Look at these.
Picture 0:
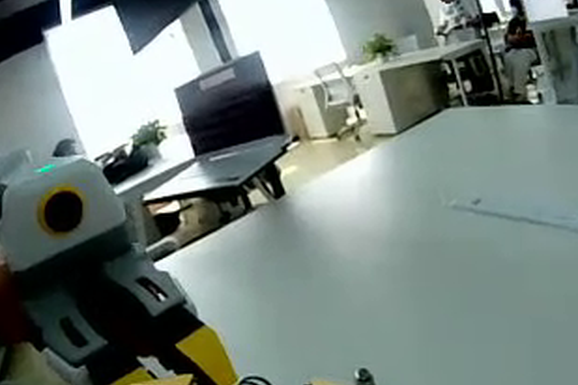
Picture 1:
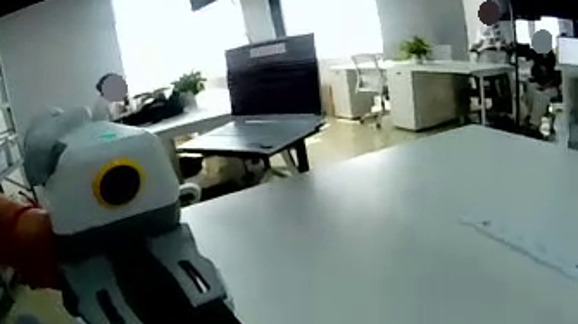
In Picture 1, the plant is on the left.
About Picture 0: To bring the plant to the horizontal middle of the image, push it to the right.
